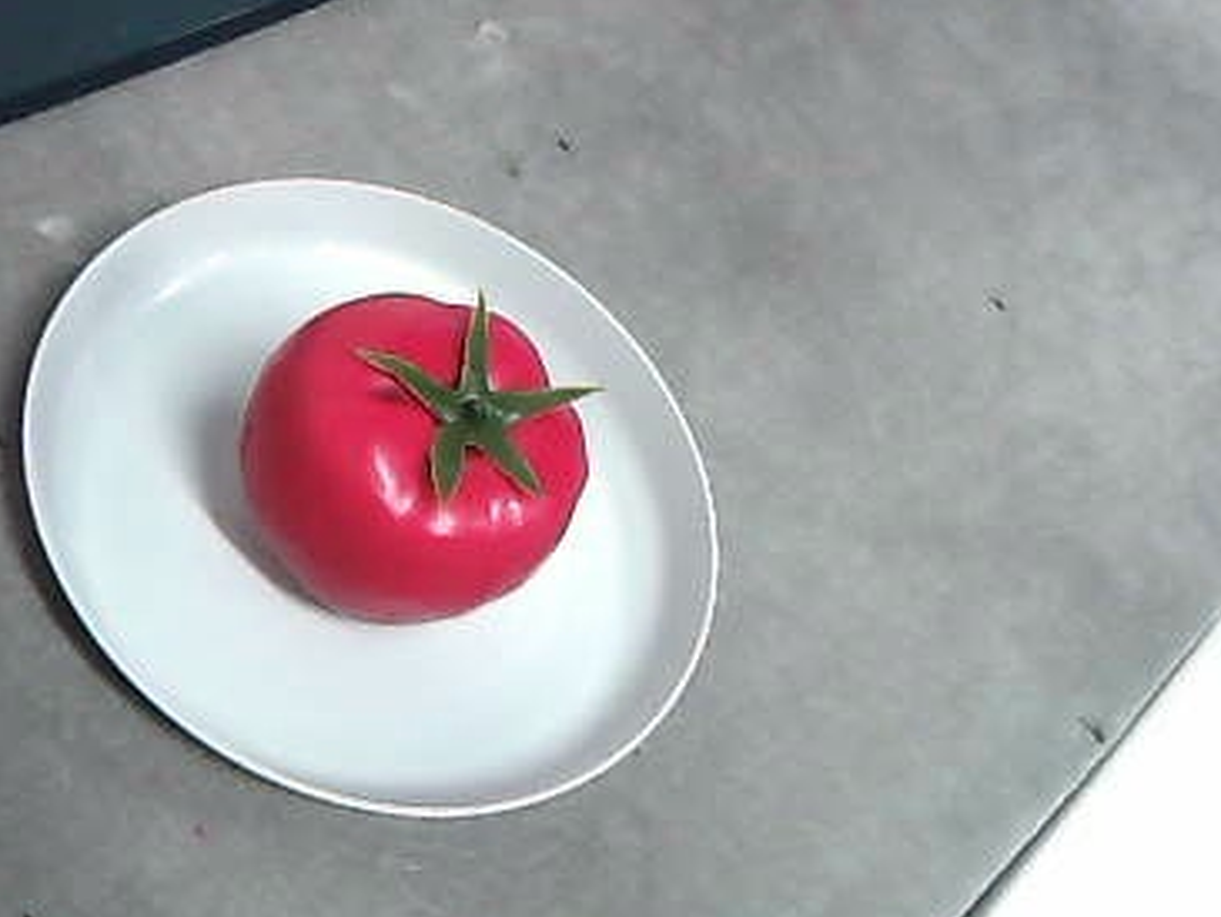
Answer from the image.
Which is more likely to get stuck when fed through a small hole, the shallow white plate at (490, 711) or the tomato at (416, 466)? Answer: The shallow white plate
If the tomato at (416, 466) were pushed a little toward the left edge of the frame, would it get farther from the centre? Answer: Yes
